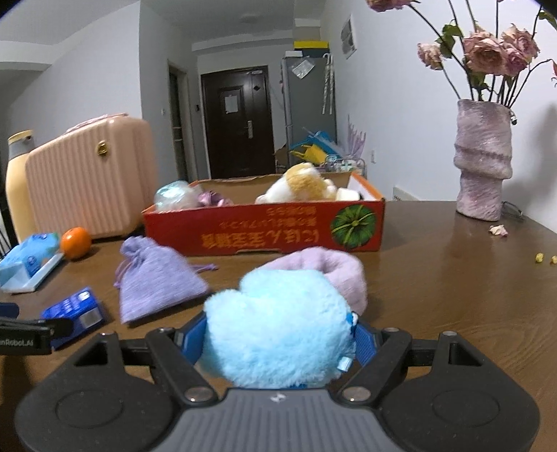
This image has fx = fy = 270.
Assess if point (x=165, y=139) is at a larger distance from the camera than point (x=86, y=96). yes
What depth would a depth sensor at the camera report for point (x=199, y=116) in feet? roughly 13.9 ft
Based on this photo, what's the distance between point (x=246, y=328) and point (x=86, y=96) in feet? roughly 10.9 ft
Could you estimate how far point (x=127, y=47) is from the camera in feet? roughly 6.6 ft
